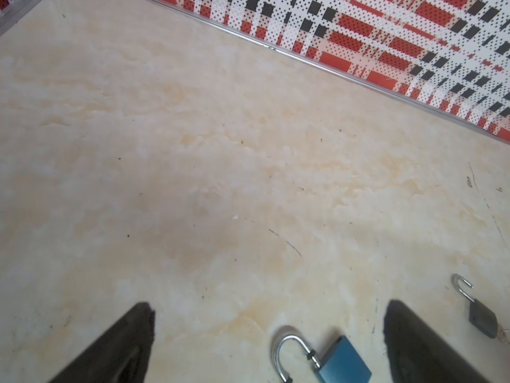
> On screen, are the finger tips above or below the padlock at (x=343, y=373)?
Above
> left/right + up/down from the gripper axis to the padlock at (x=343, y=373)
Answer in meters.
Right by 0.071 meters and down by 0.184 meters
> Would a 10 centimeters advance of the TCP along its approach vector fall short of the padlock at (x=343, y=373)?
No
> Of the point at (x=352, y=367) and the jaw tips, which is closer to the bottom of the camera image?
The point at (x=352, y=367)
